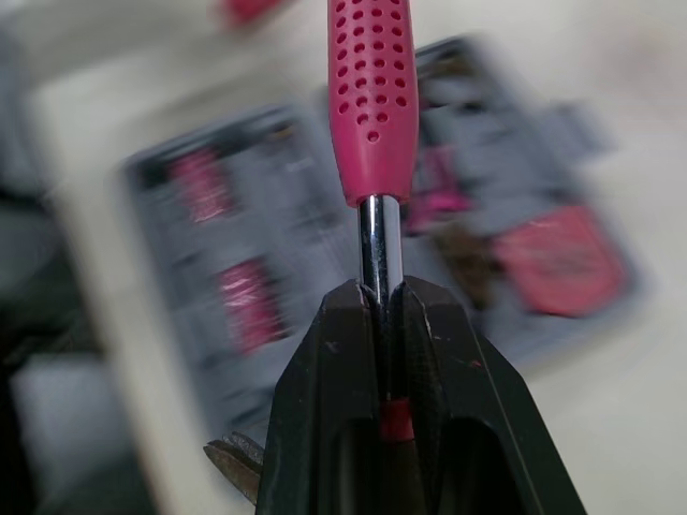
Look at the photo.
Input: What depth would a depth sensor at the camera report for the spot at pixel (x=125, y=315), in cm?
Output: 23.3 cm
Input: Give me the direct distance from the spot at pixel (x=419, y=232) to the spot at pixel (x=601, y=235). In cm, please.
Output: 10.8 cm
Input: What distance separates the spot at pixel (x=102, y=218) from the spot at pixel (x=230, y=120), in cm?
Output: 9.7 cm
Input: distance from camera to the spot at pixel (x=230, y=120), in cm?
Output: 25.9 cm
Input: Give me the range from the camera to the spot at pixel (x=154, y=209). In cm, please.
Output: 24.7 cm
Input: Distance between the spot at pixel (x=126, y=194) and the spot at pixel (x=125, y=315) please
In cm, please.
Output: 7.3 cm
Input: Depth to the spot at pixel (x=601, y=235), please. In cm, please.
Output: 24.4 cm
